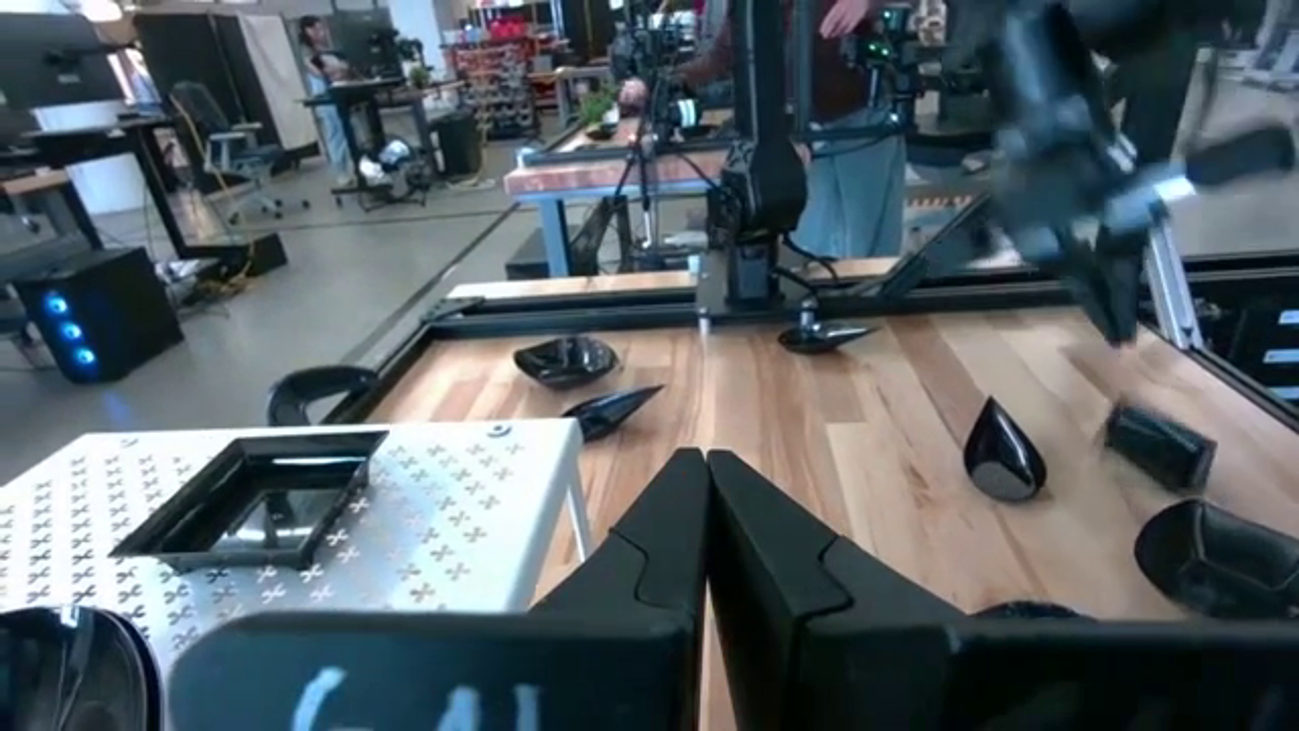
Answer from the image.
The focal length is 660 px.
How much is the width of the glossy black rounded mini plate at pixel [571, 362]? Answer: 88 mm.
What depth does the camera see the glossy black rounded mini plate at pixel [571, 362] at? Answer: 653 mm.
